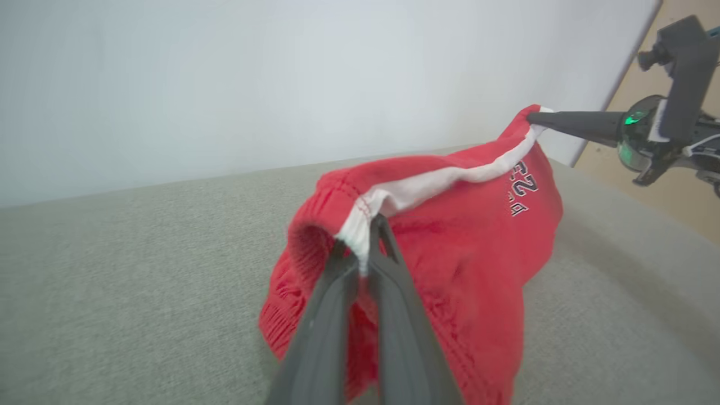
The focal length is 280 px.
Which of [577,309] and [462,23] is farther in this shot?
[462,23]

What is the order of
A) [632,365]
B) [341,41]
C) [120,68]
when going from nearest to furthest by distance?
[632,365]
[120,68]
[341,41]

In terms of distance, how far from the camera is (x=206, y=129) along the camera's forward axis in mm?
441

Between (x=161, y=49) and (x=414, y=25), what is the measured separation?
1.434 ft

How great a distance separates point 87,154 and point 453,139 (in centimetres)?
74.9

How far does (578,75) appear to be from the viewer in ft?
2.900

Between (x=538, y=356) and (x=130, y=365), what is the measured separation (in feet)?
0.833

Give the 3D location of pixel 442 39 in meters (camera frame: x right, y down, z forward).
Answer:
(0.170, -0.373, 0.575)

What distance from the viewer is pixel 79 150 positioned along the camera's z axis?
1.211ft

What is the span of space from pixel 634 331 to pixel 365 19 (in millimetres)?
560

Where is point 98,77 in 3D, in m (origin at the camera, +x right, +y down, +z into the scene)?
(-0.349, -0.182, 0.343)

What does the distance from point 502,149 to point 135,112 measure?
48.1cm

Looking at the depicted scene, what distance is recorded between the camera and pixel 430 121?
2.207 ft

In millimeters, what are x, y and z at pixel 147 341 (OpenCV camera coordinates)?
(-125, 74, 154)

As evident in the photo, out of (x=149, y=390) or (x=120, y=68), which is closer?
(x=149, y=390)

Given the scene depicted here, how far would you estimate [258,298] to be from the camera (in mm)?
188

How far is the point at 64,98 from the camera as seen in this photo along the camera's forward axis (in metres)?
0.335

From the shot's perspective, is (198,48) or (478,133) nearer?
(198,48)

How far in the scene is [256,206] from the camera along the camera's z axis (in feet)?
0.923

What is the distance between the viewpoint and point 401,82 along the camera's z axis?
22.85 inches

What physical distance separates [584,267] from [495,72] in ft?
1.994

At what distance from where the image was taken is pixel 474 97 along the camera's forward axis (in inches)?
27.77

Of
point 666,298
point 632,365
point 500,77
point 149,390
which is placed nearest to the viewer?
point 149,390
